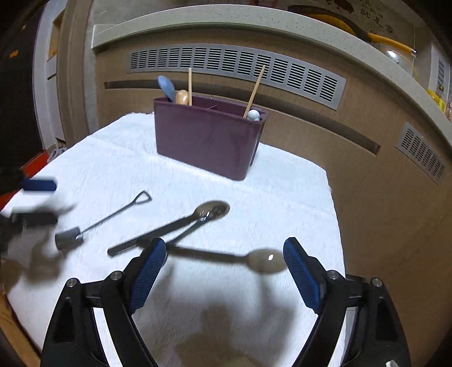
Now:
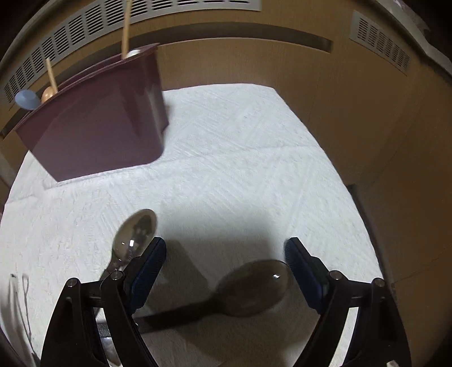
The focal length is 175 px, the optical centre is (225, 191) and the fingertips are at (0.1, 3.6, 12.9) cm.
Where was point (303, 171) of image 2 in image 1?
[318, 225]
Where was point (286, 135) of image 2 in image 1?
[318, 203]
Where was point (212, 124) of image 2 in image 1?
[278, 178]
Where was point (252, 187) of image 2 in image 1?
[286, 219]
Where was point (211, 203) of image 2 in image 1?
[262, 216]
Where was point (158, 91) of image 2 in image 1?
[257, 144]
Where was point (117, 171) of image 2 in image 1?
[212, 174]
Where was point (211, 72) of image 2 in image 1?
[288, 143]
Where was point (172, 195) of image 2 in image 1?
[243, 202]
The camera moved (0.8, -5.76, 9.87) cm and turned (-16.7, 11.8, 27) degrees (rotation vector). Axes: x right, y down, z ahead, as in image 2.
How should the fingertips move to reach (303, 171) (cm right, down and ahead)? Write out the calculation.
Same point in image 1: (318, 225)
Lens distortion: too large to triangulate
Depth ≈ 15.4 cm
Right of the camera ≈ 7.5 cm
Down from the camera ≈ -1.9 cm
From the fingertips = (right, down, depth) - fingertips = (7.5, -1.9, 15.4) - (0.1, 3.6, 12.9) = (7.4, -5.5, 2.5) cm
Between the fingers? no
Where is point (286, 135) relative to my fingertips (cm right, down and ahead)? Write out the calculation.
Same point in image 1: (318, 203)
Lens distortion: too large to triangulate
Depth ≈ 18.2 cm
Right of the camera ≈ 7.0 cm
Down from the camera ≈ -6.3 cm
From the fingertips = (right, down, depth) - fingertips = (7.0, -6.3, 18.2) - (0.1, 3.6, 12.9) = (6.9, -9.9, 5.3) cm
Between the fingers? no
